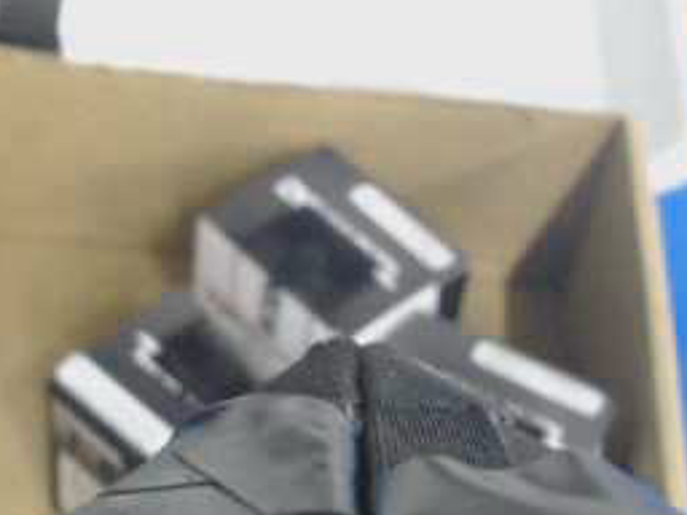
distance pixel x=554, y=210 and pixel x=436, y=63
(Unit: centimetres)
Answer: My estimate is 9.1 cm.
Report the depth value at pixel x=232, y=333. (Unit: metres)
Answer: Maybe 0.402 m.
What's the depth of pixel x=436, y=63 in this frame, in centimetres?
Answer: Estimated at 54.5 cm.
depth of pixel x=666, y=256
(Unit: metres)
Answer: That's 0.503 m.
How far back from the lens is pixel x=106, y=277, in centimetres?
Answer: Close to 47.3 cm.
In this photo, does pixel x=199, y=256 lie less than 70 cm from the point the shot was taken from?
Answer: yep
